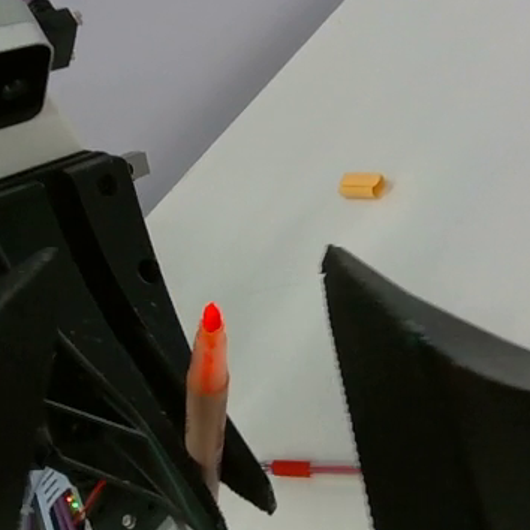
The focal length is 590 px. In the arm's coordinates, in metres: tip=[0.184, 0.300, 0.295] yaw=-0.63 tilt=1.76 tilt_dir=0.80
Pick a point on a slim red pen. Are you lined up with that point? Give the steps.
Slim red pen: pixel (315, 469)
Spot straight below the gripper: below the picture
Gap right in the picture ≈ -0.107 m
Gap up in the picture ≈ 0.098 m
Picture right, in the arm's axes = (cos(yaw), sin(yaw)) = (cos(-0.63), sin(-0.63)) = (0.808, -0.589)
Picture up, in the arm's axes = (-sin(yaw), cos(yaw)) = (0.589, 0.808)
Move = gap right × picture right + gap up × picture up = -0.107 × (0.808, -0.589) + 0.098 × (0.589, 0.808) = (-0.029, 0.142) m
New position = tip + move = (0.184, 0.300) + (-0.029, 0.142) = (0.155, 0.442) m
Length of the move = √((-0.029)² + 0.142²) = 0.145 m
Lined up (within 0.02 m)? 0.145 ≥ 0.02, so no
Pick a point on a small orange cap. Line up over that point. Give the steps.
Small orange cap: pixel (363, 184)
Spot straight below the gripper: below the picture
Gap right in the picture ≈ -0.005 m
Gap up in the picture ≈ 0.321 m
Picture right, in the arm's axes = (cos(yaw), sin(yaw)) = (cos(-0.63), sin(-0.63)) = (0.808, -0.589)
Picture up, in the arm's axes = (-sin(yaw), cos(yaw)) = (0.589, 0.808)
Move = gap right × picture right + gap up × picture up = -0.005 × (0.808, -0.589) + 0.321 × (0.589, 0.808) = (0.185, 0.262) m
New position = tip + move = (0.184, 0.300) + (0.185, 0.262) = (0.369, 0.562) m
Length of the move = √(0.185² + 0.262²) = 0.321 m
Lined up already (within 0.02 m)? 0.321 ≥ 0.02, so no
